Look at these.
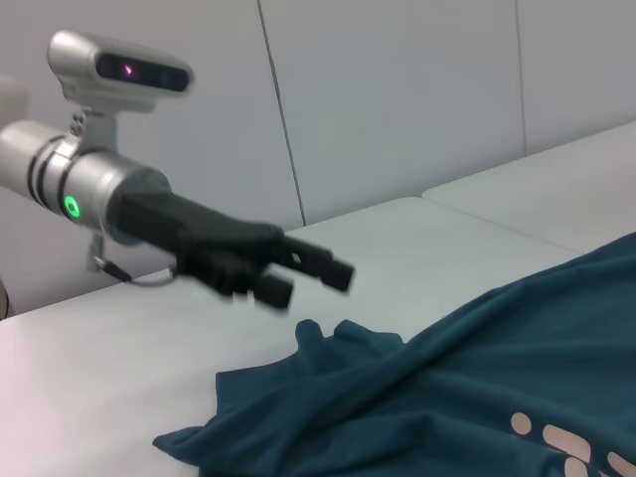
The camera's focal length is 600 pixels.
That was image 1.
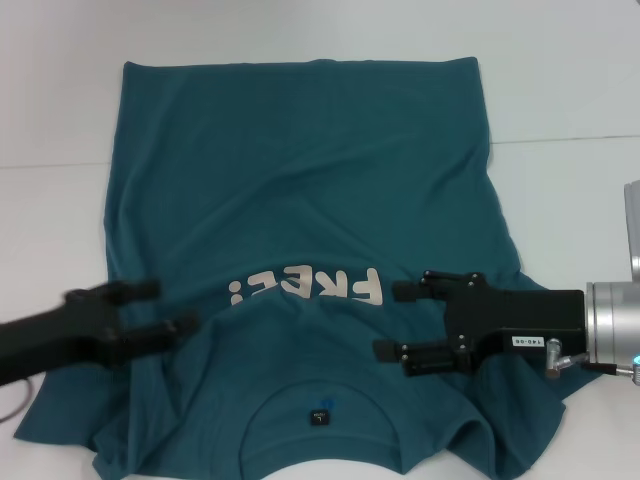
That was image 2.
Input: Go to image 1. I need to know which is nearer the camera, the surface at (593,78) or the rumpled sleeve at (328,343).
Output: rumpled sleeve at (328,343)
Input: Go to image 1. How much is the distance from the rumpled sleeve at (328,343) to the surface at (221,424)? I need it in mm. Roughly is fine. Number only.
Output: 135
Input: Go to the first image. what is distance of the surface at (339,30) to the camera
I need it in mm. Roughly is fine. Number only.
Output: 837
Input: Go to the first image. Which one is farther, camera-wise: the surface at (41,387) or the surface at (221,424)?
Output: surface at (41,387)
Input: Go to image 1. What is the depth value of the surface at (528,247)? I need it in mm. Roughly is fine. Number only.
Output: 659
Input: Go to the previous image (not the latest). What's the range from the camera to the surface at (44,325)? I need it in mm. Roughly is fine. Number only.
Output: 729
